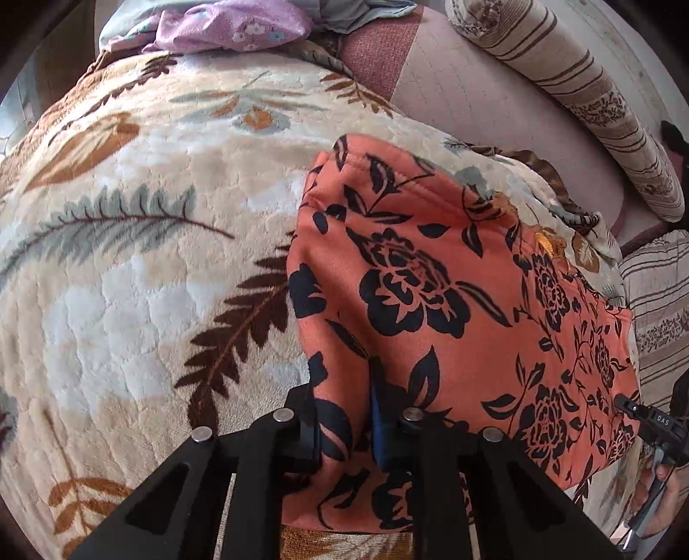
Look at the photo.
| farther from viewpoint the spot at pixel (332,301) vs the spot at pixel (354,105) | spot at pixel (354,105) |
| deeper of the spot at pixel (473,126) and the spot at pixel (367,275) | spot at pixel (473,126) |
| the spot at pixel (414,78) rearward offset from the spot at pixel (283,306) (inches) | 5.4 |
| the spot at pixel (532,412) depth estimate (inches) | 5.2 |
